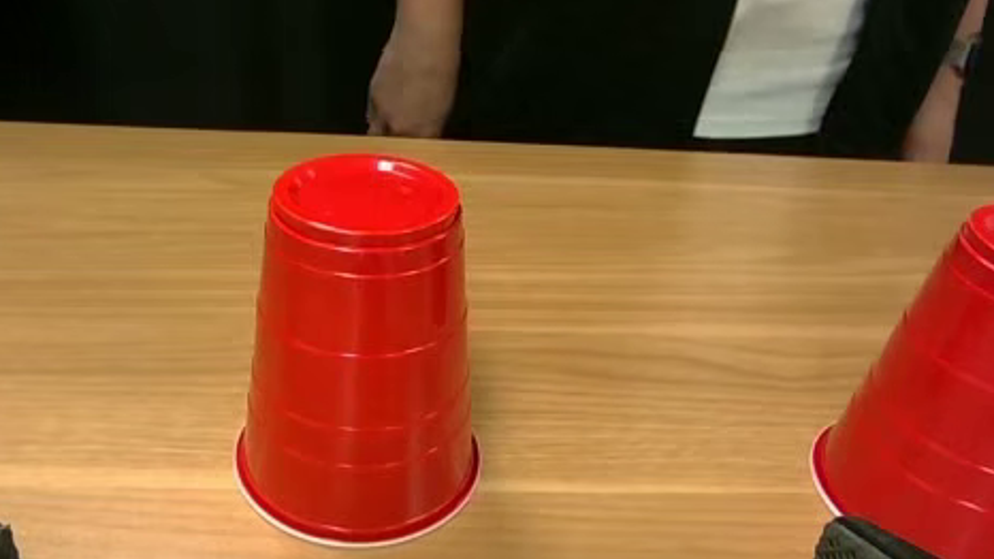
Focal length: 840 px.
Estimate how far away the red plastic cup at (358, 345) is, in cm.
29.2
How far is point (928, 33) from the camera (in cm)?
65.8
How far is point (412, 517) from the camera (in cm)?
29.4
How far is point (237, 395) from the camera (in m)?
0.355
